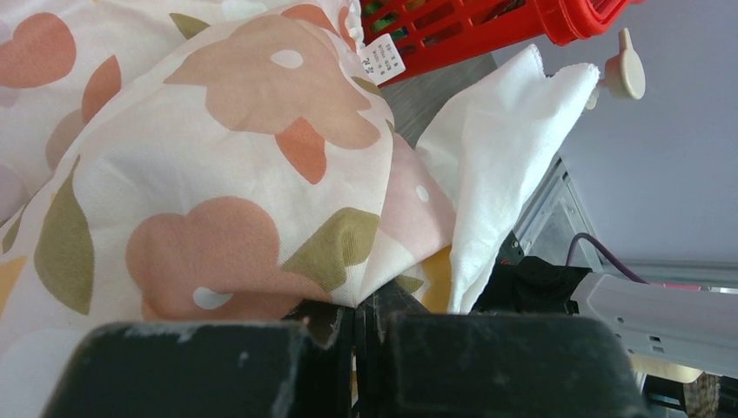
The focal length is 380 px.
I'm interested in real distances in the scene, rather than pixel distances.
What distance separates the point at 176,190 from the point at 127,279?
0.03m

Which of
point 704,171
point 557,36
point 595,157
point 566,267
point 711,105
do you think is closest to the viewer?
point 557,36

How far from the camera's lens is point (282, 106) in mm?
126

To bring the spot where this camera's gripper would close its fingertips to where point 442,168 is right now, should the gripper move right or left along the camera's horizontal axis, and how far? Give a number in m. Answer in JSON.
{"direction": "right", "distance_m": 0.035}

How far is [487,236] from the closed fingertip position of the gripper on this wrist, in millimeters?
49

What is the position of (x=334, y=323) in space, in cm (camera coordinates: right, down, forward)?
(-0.7, 2.3, 7.7)

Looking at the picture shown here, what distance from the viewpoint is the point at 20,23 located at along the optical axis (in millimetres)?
157

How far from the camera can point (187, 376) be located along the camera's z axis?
0.03 metres

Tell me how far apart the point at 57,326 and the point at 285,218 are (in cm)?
7.4

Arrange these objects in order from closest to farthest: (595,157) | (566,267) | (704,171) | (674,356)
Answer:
(674,356), (566,267), (704,171), (595,157)

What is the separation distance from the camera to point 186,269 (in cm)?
10.2

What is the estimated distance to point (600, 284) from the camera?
361mm

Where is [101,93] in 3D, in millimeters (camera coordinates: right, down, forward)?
(-130, -57, 181)

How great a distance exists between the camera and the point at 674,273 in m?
0.66

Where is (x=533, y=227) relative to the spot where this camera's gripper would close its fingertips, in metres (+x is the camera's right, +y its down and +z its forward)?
(0.263, 0.009, 0.445)

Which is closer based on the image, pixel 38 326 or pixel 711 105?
pixel 38 326

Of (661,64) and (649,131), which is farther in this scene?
(649,131)

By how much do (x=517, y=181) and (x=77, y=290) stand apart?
0.15m

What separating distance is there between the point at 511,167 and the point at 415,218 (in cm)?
4.2

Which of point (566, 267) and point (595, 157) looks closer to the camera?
point (566, 267)

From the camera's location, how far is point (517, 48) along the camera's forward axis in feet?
1.86

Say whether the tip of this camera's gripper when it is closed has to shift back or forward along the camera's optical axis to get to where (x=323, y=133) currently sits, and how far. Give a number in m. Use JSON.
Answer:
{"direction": "back", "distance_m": 0.022}

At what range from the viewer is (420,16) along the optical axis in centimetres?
29.0

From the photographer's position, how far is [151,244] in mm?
106

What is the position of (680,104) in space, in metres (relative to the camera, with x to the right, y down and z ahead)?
(0.424, -0.145, 0.507)

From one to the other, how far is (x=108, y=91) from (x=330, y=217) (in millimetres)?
150

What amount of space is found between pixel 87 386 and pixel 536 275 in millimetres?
433
